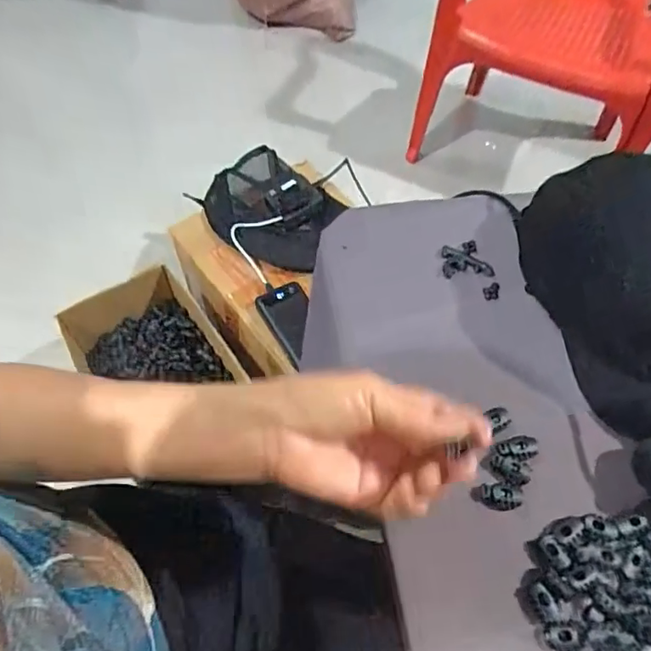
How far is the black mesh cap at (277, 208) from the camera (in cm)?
90.2
